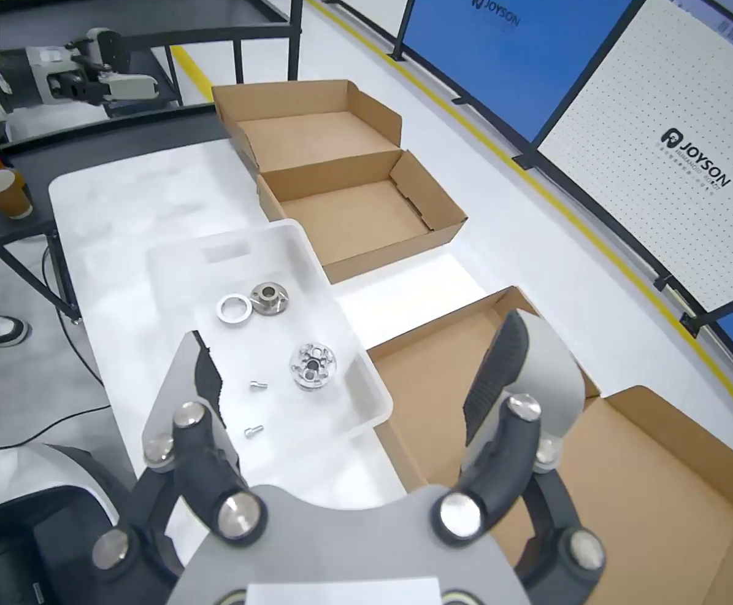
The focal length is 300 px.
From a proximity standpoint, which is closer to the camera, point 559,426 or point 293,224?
point 559,426

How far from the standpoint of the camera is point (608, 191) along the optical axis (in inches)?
69.09

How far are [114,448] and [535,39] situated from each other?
2.73m

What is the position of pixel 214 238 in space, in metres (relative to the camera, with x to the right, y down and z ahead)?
(-0.201, -0.081, 0.377)

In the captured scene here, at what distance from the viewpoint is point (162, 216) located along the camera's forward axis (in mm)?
465

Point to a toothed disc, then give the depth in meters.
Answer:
(311,364), 0.386 meters

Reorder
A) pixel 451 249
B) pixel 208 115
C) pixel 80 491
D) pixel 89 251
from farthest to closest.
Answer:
pixel 451 249
pixel 208 115
pixel 80 491
pixel 89 251

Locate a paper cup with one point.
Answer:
(8, 194)

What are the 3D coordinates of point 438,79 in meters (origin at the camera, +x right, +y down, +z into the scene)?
(0.562, -1.770, 2.260)

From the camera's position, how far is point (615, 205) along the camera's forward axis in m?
1.77

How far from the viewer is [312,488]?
0.34 metres

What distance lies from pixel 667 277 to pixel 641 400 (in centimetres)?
204.8

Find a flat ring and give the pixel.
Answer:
(233, 307)

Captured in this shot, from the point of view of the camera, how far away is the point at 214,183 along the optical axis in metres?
0.53

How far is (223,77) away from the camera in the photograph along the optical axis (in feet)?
5.75

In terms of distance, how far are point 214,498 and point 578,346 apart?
5.482 feet

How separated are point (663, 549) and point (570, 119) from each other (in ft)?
7.10

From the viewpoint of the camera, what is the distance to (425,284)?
21.01 inches

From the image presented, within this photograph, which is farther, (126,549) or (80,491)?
(80,491)

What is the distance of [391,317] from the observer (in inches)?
19.00

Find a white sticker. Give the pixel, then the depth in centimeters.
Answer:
[348, 599], 4.7 centimeters

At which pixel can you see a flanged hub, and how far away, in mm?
(267, 297), 424 mm
